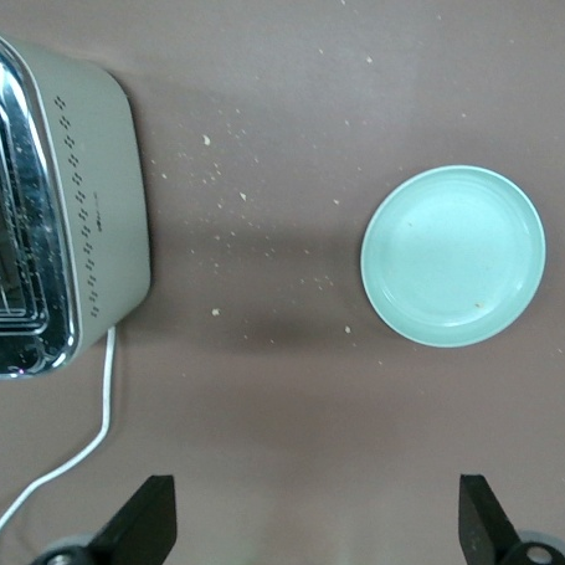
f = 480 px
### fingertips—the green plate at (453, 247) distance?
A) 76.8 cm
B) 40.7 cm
B)

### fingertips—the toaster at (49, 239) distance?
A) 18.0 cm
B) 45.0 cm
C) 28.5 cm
C)

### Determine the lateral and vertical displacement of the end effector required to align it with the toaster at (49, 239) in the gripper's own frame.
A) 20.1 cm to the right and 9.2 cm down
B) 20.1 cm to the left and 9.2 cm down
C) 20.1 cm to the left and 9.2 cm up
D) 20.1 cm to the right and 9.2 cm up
C)

